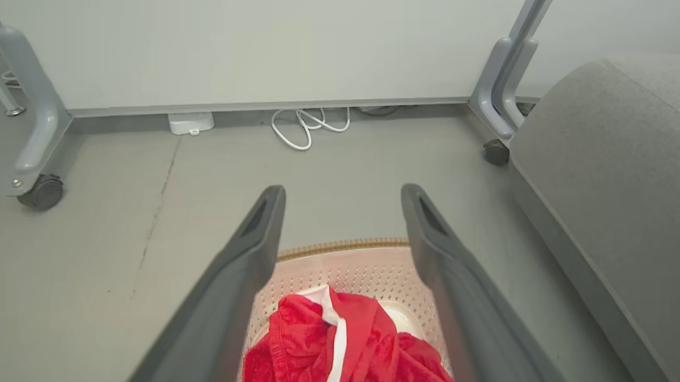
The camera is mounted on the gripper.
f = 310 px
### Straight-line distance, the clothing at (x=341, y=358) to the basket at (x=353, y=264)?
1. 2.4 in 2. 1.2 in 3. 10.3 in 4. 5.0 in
4.

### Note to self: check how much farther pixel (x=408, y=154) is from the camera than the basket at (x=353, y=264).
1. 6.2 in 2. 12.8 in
2.

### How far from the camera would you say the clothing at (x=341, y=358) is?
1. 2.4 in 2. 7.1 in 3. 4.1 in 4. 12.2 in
4.

